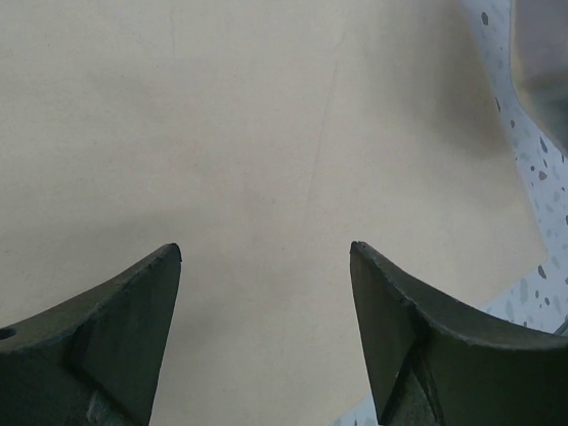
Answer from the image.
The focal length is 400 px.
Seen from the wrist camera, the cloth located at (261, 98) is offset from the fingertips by 9 millimetres left.
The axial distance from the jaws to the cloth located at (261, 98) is 138 millimetres.
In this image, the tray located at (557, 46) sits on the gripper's right.
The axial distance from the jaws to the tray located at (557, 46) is 152 millimetres.
